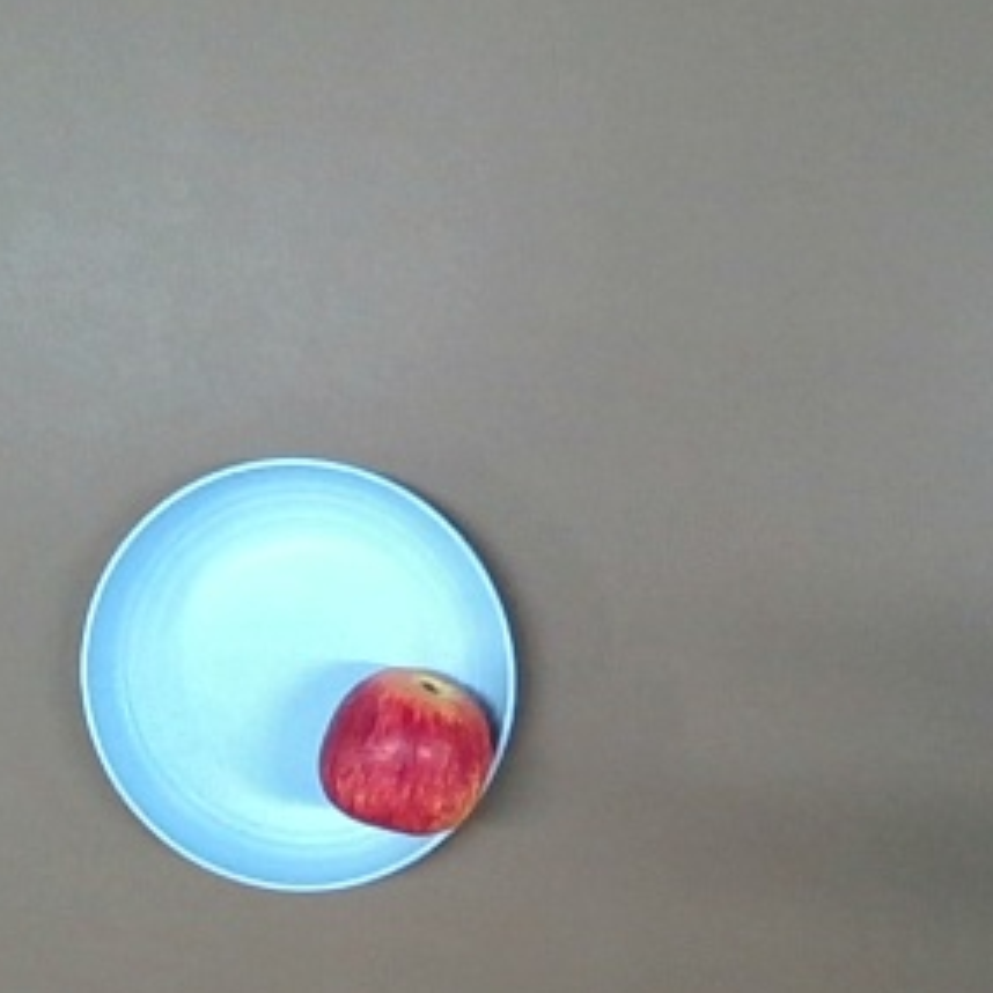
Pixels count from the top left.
Find the true width of the apple. (Unit: meters)

0.071 m

What's the z-distance of the blue plate from the camera in meters?

0.623 m

